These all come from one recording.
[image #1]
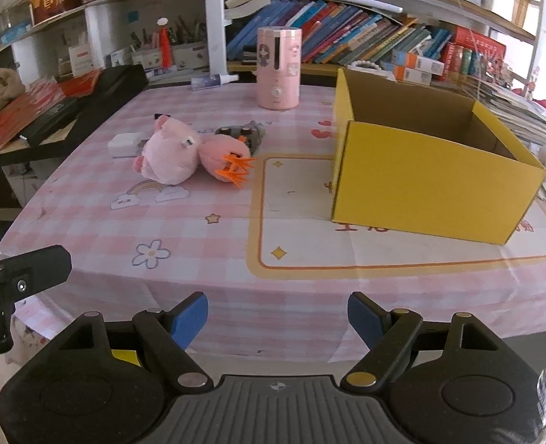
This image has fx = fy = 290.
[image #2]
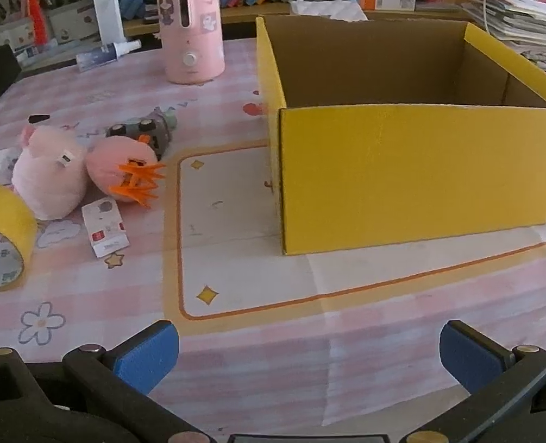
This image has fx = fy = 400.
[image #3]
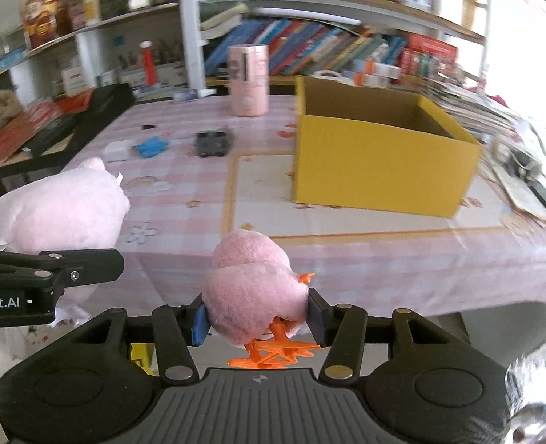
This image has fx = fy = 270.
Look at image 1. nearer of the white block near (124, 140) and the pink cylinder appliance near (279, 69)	The white block.
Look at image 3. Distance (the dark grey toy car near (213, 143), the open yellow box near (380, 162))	26.1 centimeters.
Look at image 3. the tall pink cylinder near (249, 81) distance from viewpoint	51.5 centimeters.
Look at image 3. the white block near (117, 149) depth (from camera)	42.1 centimeters.
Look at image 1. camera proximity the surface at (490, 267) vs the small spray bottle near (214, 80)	The surface at (490, 267).
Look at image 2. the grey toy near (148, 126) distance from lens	36.8 centimeters.
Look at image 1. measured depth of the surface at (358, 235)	29.2 centimeters.
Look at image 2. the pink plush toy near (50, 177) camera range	29.5 centimeters.
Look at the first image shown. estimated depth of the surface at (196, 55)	75.6 centimeters.
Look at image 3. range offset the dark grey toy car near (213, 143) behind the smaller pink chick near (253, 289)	30.8 centimeters.
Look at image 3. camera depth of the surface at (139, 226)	30.8 centimeters.
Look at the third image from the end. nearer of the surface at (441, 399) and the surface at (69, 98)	The surface at (441, 399).
